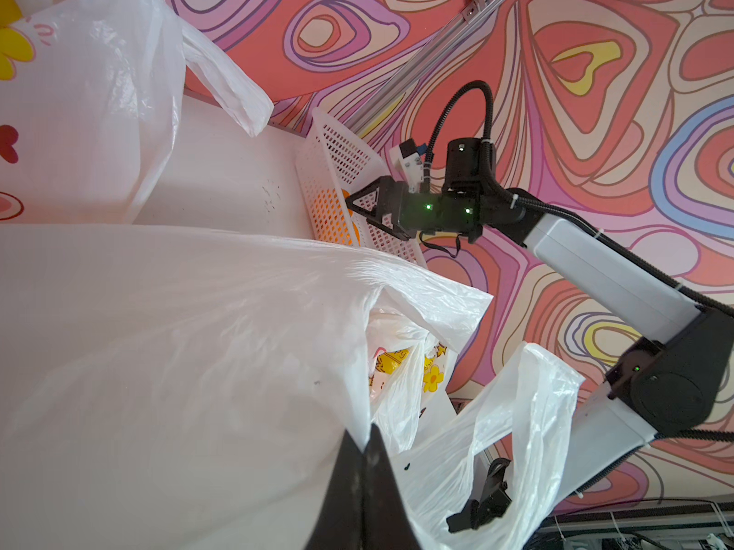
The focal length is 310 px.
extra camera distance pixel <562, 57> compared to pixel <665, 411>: 0.261 m
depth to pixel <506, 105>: 0.667 m
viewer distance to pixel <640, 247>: 0.587 m
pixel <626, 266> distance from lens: 0.379 m
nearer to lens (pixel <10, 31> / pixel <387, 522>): Pixel <387, 522>
